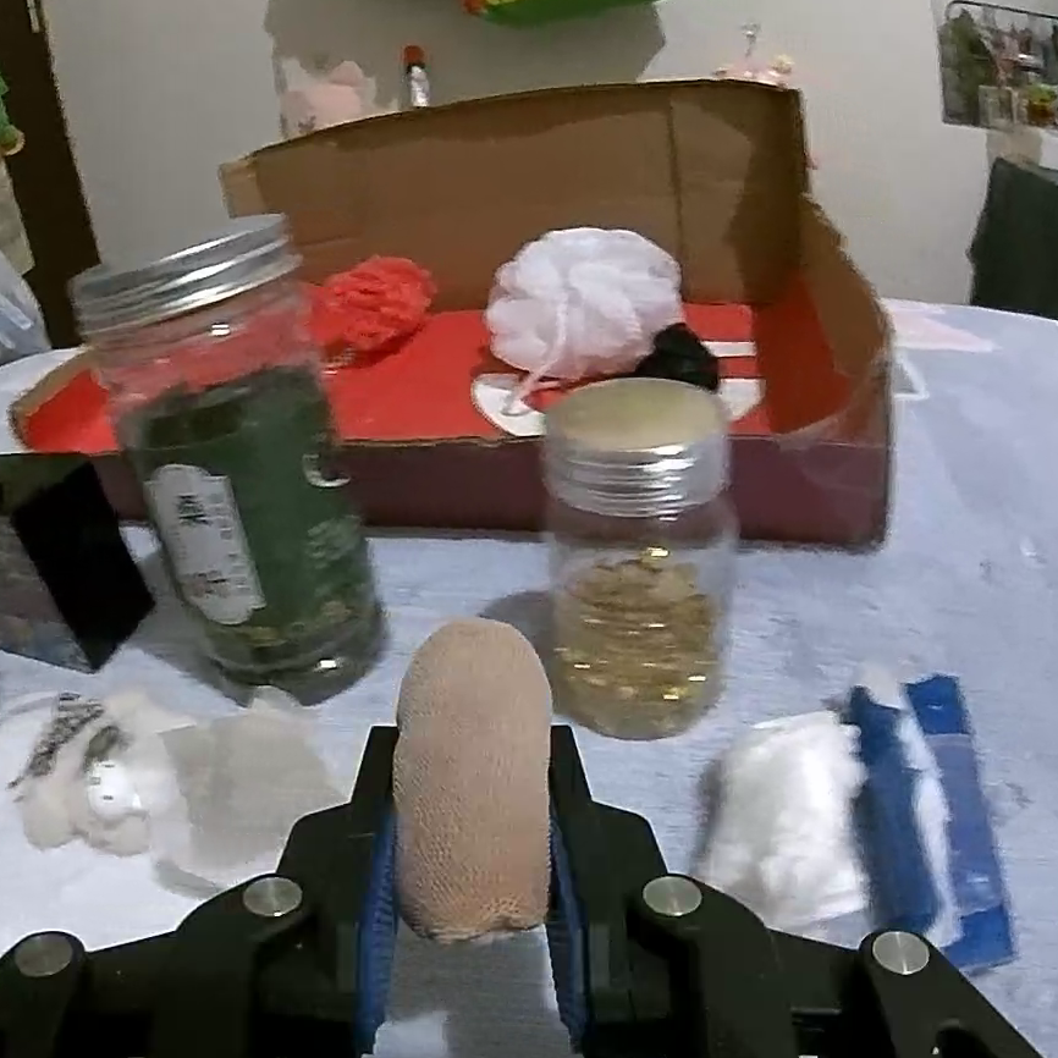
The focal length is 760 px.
From which side should air be blown at the green-filled jar to move it away from the photo's middle, right or left?
right
Someone told to hand over the left one of the white wad and the tan knitted roll, as seen in this photo, gives the white wad. Was that wrong?
yes
Were the photo printed and hung upside down on a wall, which of the white wad or the green-filled jar would be seen nearer the floor?
the green-filled jar
If the white wad is towed to the right on screen, is it being pulled toward the green-filled jar?
no
If the green-filled jar and the tan knitted roll were each laid flat in a case, which would need the longer case, the green-filled jar or the tan knitted roll?
the green-filled jar
At the same range, which of the tan knitted roll or the green-filled jar would return fewer points to a depth camera?
the tan knitted roll
